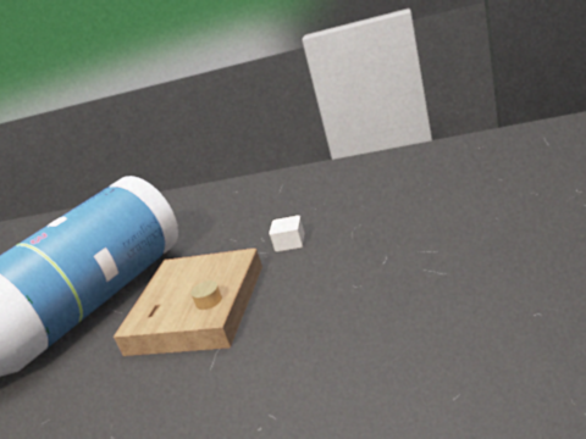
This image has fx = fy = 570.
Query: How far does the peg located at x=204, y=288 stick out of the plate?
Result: 1 centimeter
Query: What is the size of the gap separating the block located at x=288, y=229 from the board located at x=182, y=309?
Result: 2 centimeters
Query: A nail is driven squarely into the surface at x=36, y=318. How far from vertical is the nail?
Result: 88 deg
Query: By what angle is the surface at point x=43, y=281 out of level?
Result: 59 deg
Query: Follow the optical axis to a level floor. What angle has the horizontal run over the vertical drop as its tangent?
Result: 64 deg
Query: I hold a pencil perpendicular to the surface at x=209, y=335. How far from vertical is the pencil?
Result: 90 deg
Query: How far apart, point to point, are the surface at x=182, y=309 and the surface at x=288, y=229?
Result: 10 centimeters
